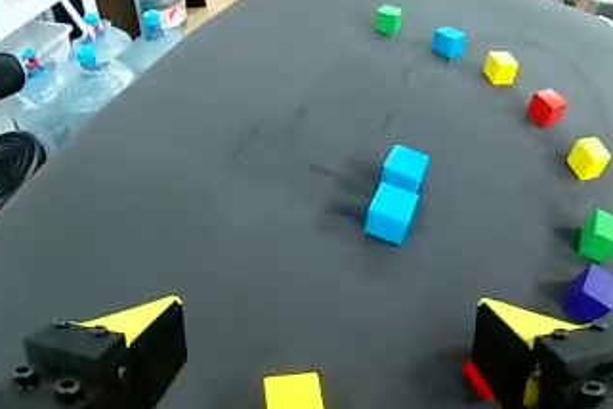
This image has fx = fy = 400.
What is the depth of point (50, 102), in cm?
104.9
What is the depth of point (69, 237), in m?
0.282
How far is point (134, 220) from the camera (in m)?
0.300
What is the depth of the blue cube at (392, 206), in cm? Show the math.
Physical size ≈ 4.0 cm
Opposite edges: (382, 238), (399, 187)
Apparent size = √((399 - 382)² + (238 - 187)²) = 54 px
Depth = focal length × physical size / apparent size = 400 × 4.0 / 54 = 29.6 cm
